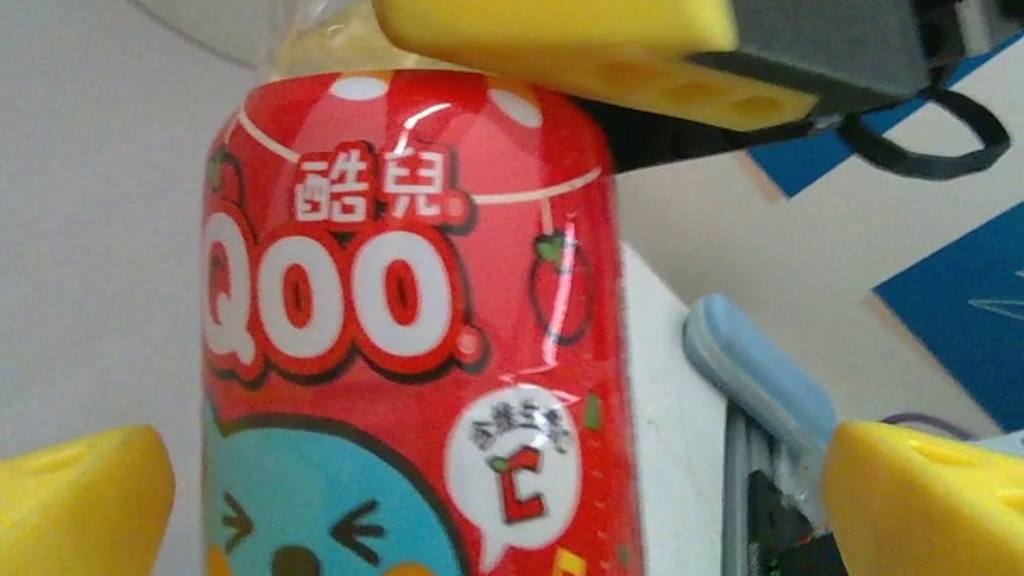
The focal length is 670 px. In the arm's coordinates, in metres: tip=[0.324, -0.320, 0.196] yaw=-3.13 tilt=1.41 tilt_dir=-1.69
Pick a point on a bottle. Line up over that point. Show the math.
Bottle: at (418, 424)
Where the gripper would land: below the picture
Offset right in the picture ~ -0.024 m
Offset up in the picture ~ -0.014 m (measured in the arm's xy plane; from this camera angle, the point appears above the landing spot)
Picture right, in the arm's axes = (cos(yaw), sin(yaw)) = (cos(-3.13), sin(-3.13)) = (-1.000, -0.012)
Picture up, in the arm's axes = (-sin(yaw), cos(yaw)) = (0.012, -1.000)
Move = offset right * picture right + offset up * picture up = -0.024 * (-1.000, -0.012) + (-0.014) * (0.012, -1.000) = (0.024, 0.014) m
Target = tip + move = (0.324, -0.320) + (0.024, 0.014) = (0.348, -0.306) m
Length of the move = sqrt(0.024**2 + 0.014**2) = 0.028 m
Lined up to begin with (within 0.02 m)? 0.028 >= 0.02, so no
